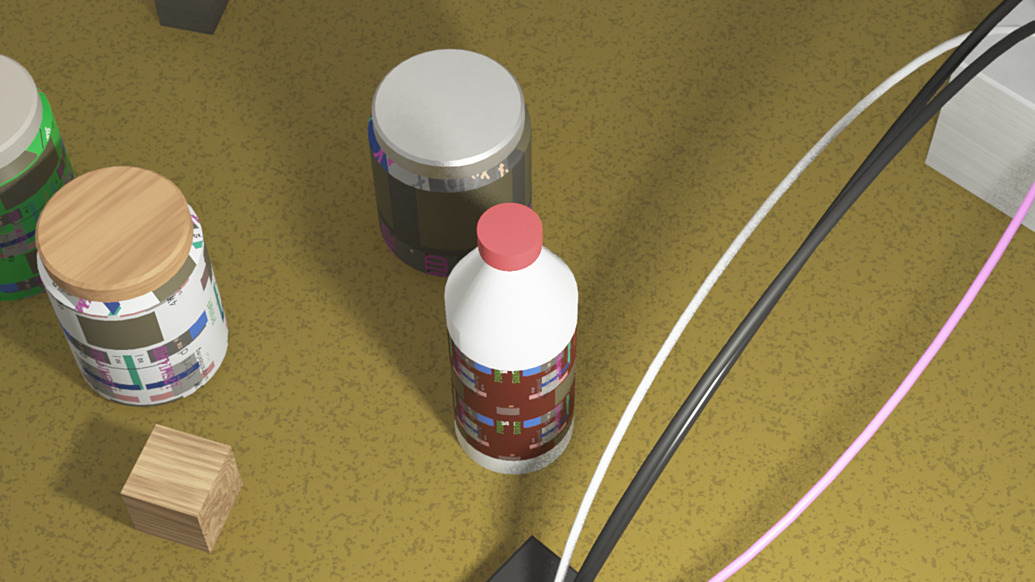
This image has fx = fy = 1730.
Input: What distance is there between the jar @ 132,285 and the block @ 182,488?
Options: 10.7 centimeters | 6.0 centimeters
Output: 10.7 centimeters
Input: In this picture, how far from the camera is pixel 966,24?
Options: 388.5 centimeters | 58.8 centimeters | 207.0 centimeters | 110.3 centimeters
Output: 110.3 centimeters
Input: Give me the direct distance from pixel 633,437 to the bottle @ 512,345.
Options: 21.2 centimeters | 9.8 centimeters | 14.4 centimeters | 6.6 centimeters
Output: 14.4 centimeters
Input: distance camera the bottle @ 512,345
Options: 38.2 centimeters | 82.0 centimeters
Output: 82.0 centimeters
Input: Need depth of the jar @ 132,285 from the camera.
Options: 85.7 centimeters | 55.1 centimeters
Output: 85.7 centimeters
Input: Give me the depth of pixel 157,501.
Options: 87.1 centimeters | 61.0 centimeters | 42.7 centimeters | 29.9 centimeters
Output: 87.1 centimeters
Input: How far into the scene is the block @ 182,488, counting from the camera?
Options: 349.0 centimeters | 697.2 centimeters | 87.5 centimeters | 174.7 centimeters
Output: 87.5 centimeters
